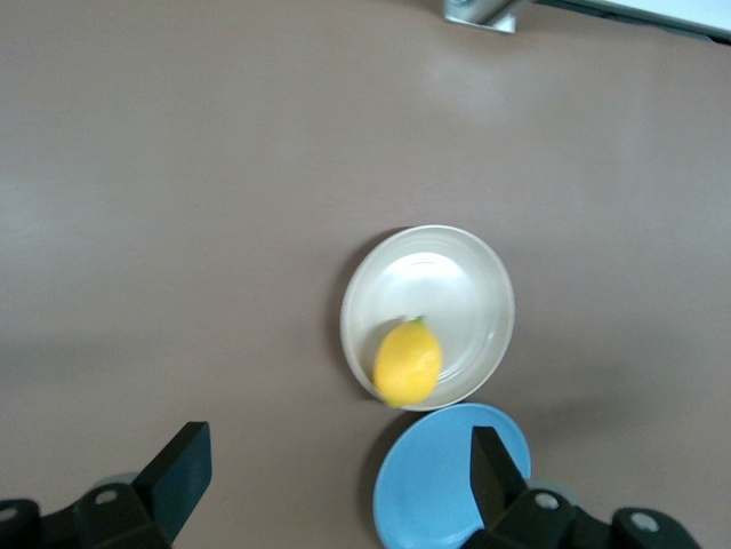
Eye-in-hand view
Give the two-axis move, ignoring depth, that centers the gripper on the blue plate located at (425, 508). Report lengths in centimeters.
7.4 cm to the right, 22.6 cm down.

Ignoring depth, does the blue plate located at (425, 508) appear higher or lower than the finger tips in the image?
Lower.

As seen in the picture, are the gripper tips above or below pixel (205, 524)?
Above.

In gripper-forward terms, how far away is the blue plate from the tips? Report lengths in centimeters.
31.6 cm.

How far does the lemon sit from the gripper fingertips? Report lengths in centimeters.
27.4 cm.

